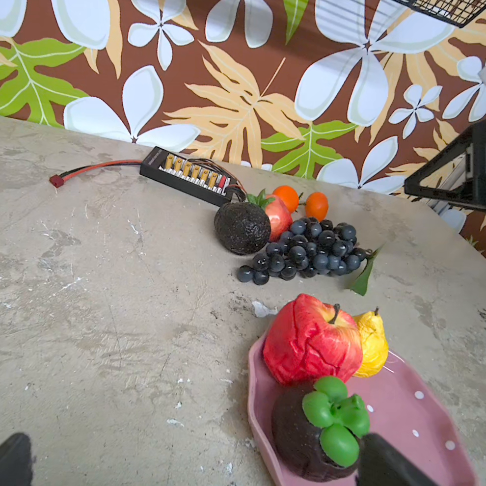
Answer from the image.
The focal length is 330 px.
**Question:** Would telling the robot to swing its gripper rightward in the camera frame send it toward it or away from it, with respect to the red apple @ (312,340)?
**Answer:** toward it

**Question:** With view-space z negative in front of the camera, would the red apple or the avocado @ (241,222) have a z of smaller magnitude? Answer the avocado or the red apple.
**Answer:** the red apple

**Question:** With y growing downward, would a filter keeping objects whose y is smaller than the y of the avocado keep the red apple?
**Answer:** no

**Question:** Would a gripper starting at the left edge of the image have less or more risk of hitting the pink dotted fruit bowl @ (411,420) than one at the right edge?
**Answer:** less

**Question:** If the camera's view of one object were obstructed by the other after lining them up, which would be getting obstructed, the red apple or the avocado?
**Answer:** the avocado

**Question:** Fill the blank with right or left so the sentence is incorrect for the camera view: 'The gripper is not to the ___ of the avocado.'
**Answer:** left

